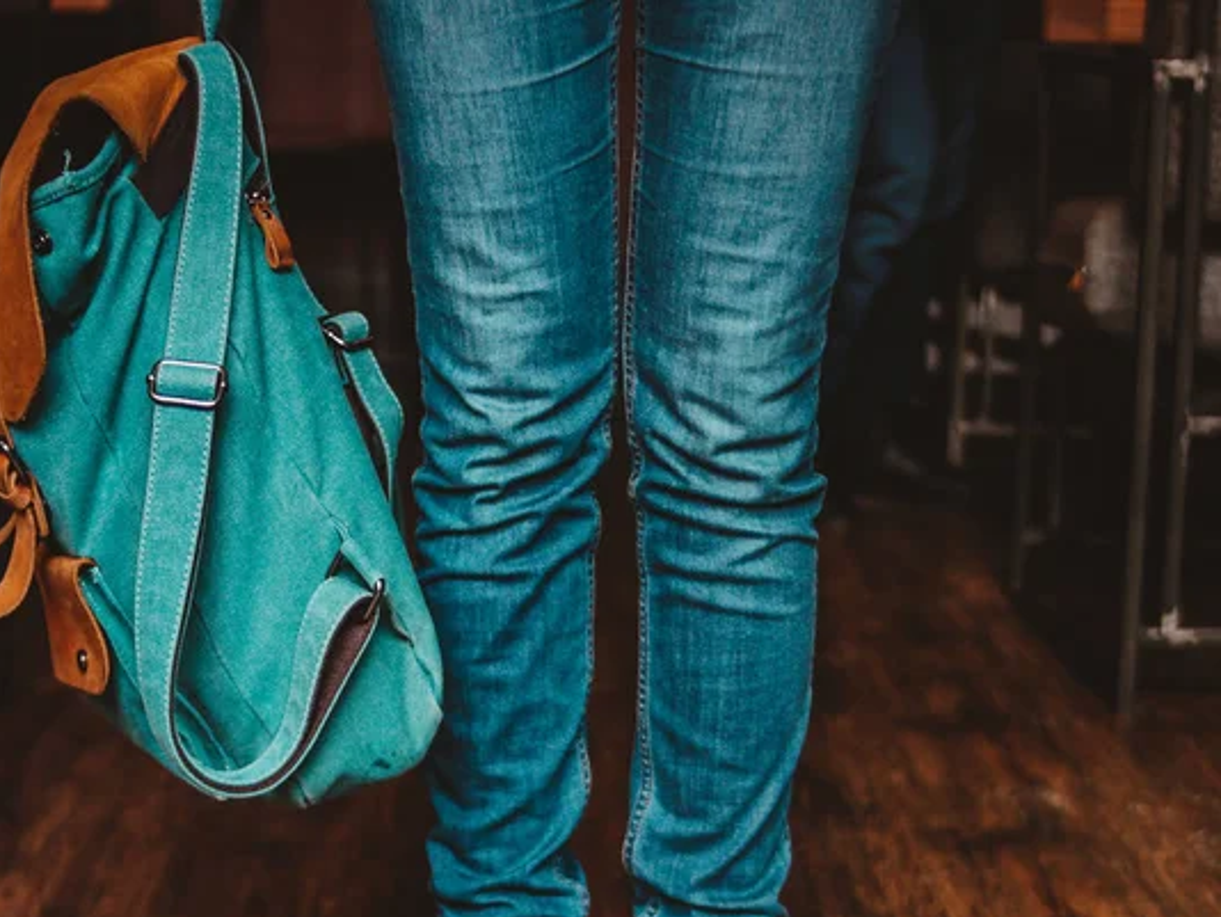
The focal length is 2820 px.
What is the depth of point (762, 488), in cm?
172.5
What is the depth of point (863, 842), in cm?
240.0
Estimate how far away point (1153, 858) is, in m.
2.354
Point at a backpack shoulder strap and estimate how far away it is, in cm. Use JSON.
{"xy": [190, 469], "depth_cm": 166.8}
